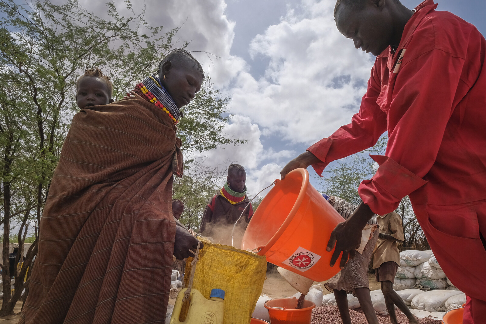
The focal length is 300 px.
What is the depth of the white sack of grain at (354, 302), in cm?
464.5
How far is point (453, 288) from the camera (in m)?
6.141
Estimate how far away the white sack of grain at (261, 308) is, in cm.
380.1
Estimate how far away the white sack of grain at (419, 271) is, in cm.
665.6
